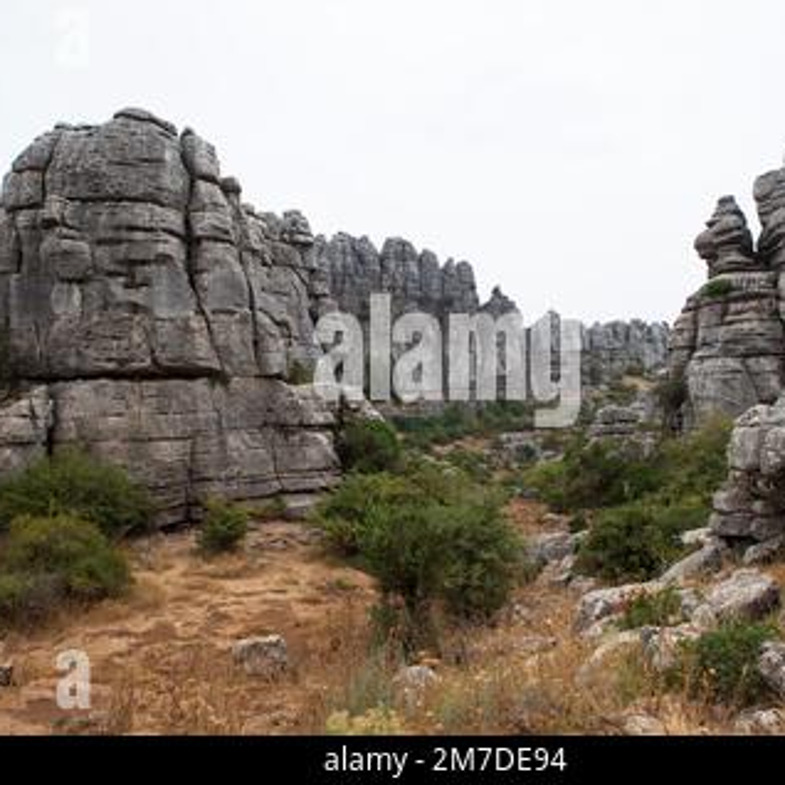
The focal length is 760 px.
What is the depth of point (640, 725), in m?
4.645
